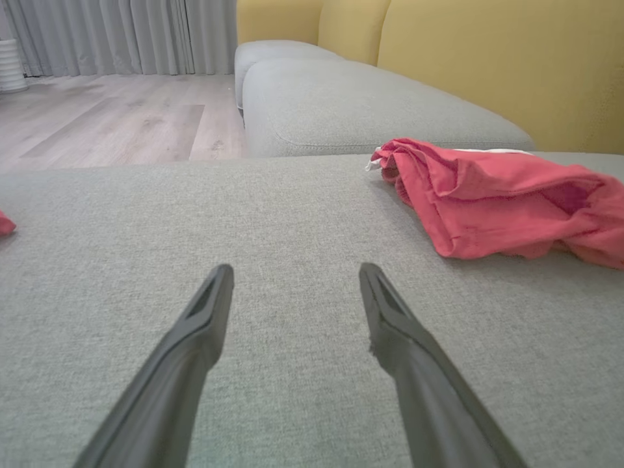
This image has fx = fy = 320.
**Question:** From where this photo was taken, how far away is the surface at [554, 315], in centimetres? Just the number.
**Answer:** 17.8

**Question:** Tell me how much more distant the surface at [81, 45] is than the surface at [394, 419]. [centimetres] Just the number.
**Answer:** 268.1

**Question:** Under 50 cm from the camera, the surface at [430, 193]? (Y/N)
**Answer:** Y

